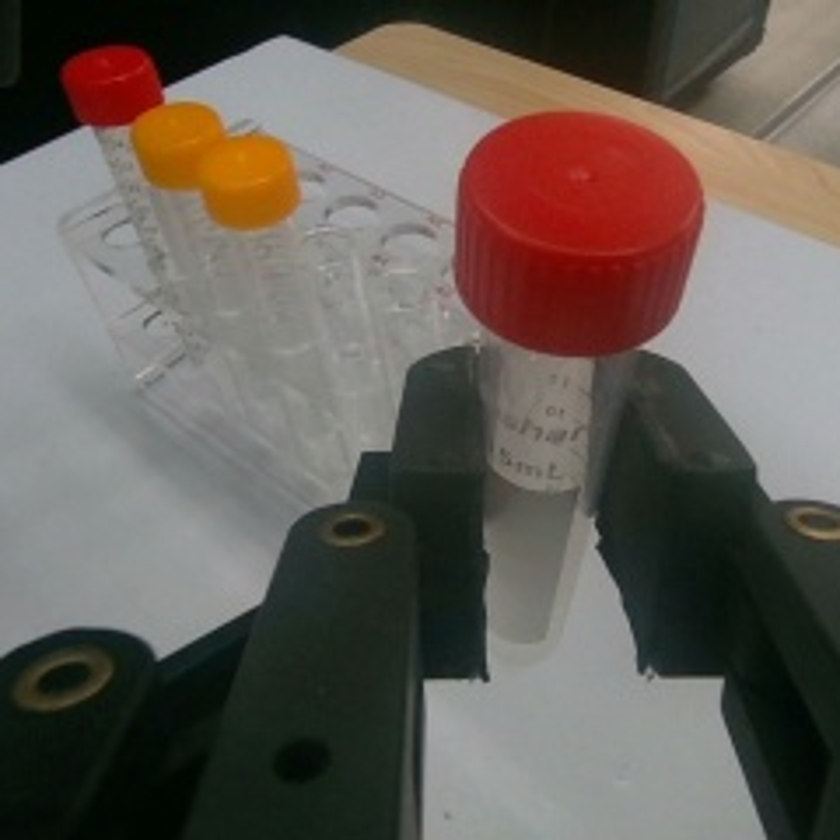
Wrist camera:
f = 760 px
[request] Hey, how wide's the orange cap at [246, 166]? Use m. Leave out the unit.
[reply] 0.02
